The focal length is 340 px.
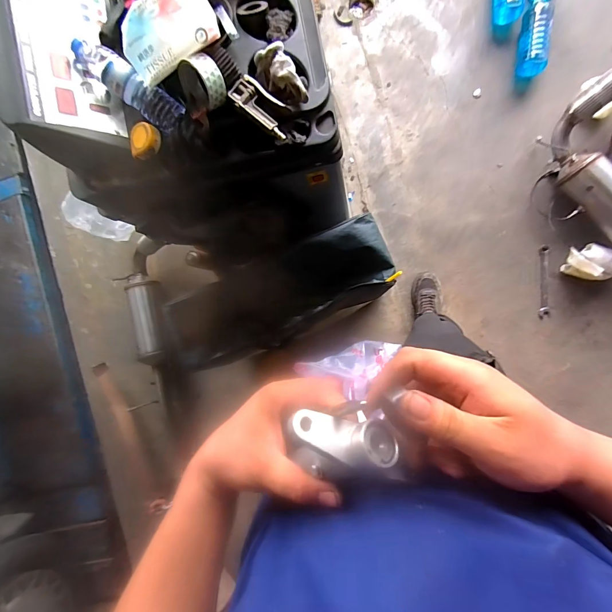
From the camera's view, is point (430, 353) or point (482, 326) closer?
point (430, 353)

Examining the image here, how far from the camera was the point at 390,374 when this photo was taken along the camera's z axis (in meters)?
0.245

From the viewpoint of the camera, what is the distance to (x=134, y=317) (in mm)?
1369

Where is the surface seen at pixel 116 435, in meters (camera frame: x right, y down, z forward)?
(-0.837, 0.573, 1.490)

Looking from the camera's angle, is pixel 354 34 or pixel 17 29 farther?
pixel 354 34

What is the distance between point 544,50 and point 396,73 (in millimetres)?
522

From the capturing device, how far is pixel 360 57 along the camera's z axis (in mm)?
1387

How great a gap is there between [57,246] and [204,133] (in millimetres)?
1328

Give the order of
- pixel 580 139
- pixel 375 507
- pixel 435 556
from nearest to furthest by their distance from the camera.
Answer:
pixel 435 556 < pixel 375 507 < pixel 580 139

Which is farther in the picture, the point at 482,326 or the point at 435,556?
the point at 482,326

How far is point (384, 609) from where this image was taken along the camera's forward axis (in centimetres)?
20.2

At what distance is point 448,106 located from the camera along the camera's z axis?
1.314 meters

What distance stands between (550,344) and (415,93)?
1091mm

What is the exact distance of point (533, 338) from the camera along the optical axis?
1214mm

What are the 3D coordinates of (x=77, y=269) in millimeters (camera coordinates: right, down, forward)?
(-1023, -165, 1507)

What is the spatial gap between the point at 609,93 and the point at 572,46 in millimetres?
446

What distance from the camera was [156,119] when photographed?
2.125 feet

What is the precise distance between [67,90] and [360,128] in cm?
101.8

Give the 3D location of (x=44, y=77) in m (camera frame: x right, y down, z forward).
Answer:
(-0.453, -0.397, 0.585)

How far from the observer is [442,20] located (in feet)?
4.455

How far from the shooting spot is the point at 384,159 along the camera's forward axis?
132.4 cm

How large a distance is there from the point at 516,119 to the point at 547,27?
0.356 metres

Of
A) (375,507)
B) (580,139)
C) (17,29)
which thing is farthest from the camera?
(580,139)
